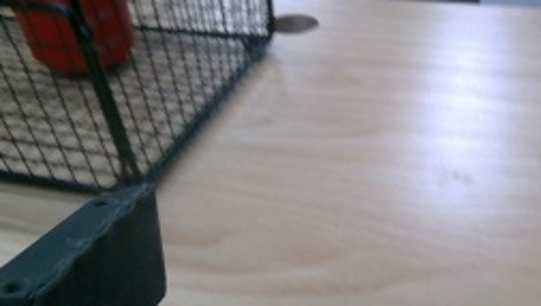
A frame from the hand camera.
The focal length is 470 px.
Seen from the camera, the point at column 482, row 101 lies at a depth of 29.4 cm.
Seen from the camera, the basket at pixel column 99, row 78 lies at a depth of 20.4 cm.
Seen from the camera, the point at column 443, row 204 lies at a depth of 22.1 cm.
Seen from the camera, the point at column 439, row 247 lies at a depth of 20.0 cm.
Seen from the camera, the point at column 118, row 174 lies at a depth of 26.1 cm.
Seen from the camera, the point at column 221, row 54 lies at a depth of 37.9 cm.
